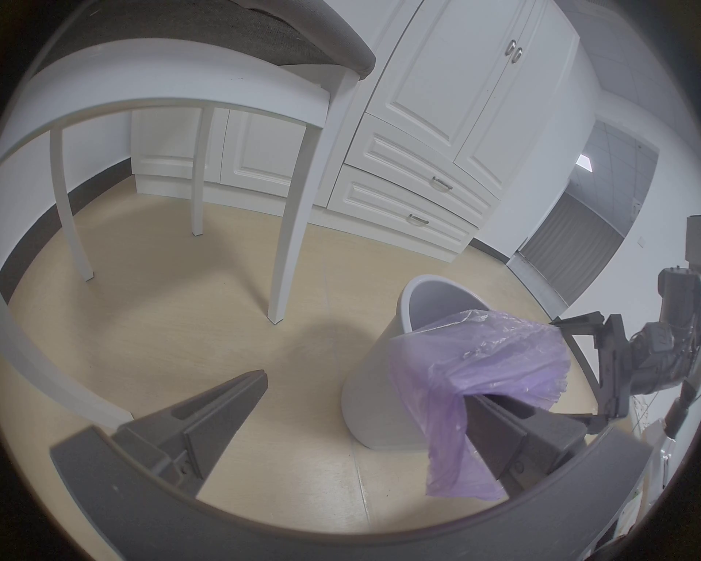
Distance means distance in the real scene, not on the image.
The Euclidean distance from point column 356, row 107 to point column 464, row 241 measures 0.834m.
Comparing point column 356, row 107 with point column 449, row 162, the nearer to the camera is point column 356, row 107.
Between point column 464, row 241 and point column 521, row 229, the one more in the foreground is point column 464, row 241.
